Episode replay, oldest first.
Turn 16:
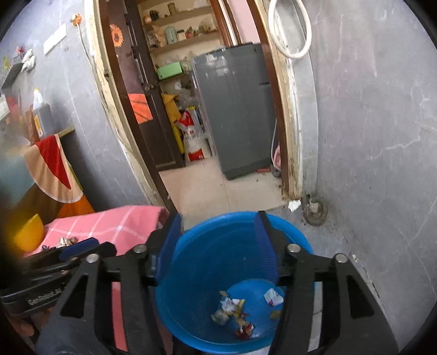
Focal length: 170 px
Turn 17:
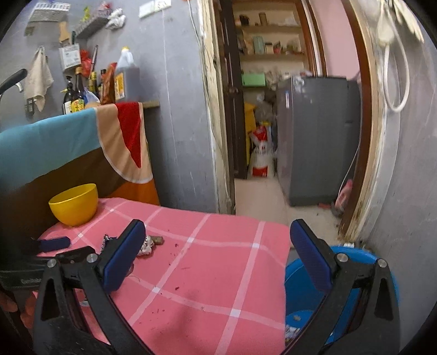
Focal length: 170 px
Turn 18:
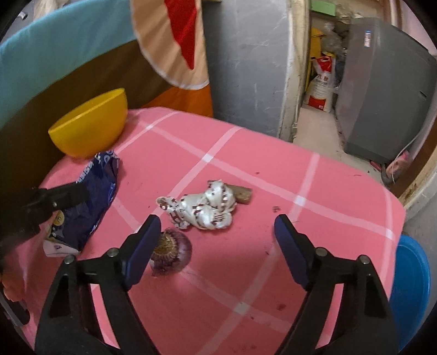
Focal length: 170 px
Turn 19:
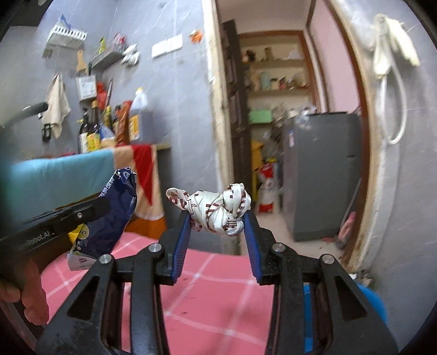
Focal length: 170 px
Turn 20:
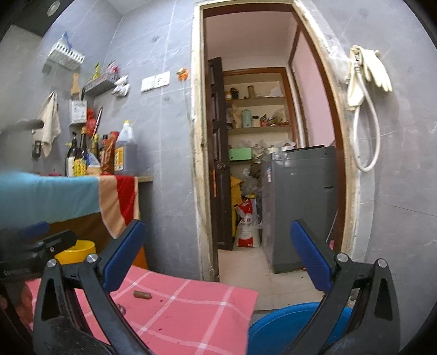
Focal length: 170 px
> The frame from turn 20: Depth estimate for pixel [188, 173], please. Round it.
0.72 m.
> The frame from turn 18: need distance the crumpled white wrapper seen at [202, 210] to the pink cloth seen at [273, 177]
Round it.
0.08 m.
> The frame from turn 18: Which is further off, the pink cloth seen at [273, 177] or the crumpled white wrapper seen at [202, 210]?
The pink cloth.
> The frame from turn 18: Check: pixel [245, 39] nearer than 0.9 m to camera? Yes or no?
Yes.
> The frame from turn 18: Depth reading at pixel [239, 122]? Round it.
0.65 m.
